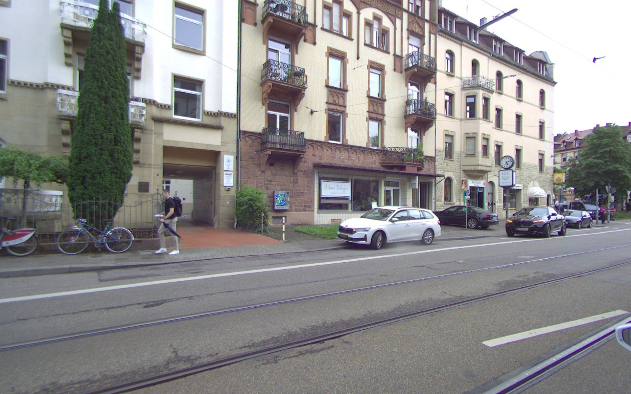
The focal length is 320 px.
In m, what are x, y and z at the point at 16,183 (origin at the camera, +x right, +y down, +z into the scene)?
(-11.86, -0.61, 12.73)

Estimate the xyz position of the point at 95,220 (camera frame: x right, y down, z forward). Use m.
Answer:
(-6.67, 0.61, 9.71)

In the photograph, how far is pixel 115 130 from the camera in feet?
32.1

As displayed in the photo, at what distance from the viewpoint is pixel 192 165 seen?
60.7ft

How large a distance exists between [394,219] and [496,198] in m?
24.3

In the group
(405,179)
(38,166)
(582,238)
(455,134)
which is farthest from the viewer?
(455,134)

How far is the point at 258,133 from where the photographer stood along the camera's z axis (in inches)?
711

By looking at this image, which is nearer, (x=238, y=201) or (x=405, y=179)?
(x=238, y=201)

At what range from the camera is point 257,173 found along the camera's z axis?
59.3 feet

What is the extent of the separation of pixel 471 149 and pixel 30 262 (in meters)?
29.1

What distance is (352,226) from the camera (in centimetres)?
1146

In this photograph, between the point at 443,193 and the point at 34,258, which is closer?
the point at 34,258

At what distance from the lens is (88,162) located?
935 cm

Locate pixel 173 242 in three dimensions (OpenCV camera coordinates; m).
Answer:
(-4.21, 1.20, 9.44)

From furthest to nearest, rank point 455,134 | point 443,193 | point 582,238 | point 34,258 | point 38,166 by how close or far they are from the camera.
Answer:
point 443,193 > point 455,134 > point 582,238 > point 38,166 > point 34,258

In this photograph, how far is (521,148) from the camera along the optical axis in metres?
34.2

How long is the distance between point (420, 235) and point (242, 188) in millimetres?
8792

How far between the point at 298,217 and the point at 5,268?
13809mm

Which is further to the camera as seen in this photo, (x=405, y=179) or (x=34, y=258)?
(x=405, y=179)

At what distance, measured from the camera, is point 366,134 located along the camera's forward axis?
22.4 m

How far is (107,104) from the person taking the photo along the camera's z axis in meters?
9.65

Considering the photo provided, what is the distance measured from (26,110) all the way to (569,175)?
6934 cm

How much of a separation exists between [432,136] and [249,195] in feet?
57.6
